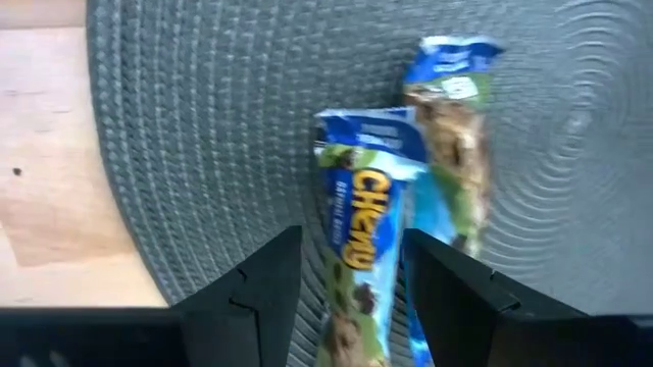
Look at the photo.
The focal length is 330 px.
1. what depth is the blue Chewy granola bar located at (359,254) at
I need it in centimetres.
About 10.9 cm from the camera.
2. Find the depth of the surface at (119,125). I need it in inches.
Approximately 4.2 in.
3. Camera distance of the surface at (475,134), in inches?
Approximately 4.6 in.
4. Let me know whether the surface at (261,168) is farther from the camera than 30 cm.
No.
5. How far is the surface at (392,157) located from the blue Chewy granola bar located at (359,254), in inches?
~1.3 in
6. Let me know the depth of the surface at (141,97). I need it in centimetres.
About 10.4 cm from the camera.
